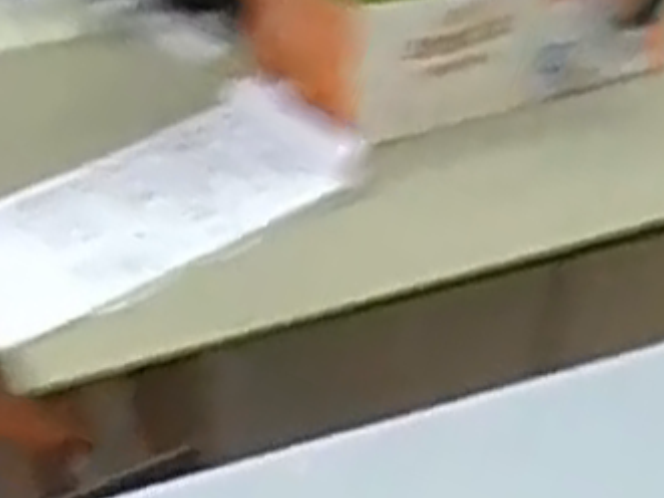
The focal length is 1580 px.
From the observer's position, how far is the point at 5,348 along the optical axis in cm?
58.8

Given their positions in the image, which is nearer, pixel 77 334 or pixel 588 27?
pixel 77 334

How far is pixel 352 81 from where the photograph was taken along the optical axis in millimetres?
696

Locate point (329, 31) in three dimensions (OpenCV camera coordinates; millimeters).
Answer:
(-1, -96, 698)

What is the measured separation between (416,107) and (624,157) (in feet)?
0.885

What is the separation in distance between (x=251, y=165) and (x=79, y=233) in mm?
77

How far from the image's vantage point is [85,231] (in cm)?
66.0

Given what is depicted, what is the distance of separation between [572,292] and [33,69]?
30.6cm

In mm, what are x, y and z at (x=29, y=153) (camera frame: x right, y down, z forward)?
(-147, -47, 779)

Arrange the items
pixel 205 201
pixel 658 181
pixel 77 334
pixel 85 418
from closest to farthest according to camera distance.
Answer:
pixel 77 334
pixel 205 201
pixel 85 418
pixel 658 181

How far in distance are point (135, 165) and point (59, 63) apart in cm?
11.6

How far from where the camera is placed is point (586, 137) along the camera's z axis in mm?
899

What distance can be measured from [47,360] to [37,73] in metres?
0.238

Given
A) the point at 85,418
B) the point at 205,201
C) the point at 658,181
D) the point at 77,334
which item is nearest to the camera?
the point at 77,334

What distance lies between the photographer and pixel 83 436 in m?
0.735

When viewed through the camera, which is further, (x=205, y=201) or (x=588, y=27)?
(x=588, y=27)

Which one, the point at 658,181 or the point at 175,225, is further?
the point at 658,181

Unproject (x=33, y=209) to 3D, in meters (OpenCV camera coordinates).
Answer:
(-0.127, -0.017, 0.684)

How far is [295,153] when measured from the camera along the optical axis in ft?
2.224

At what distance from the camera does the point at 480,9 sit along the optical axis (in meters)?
0.693

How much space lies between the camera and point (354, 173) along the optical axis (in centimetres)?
66.4

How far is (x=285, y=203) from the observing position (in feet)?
2.141

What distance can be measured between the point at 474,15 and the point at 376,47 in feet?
0.166
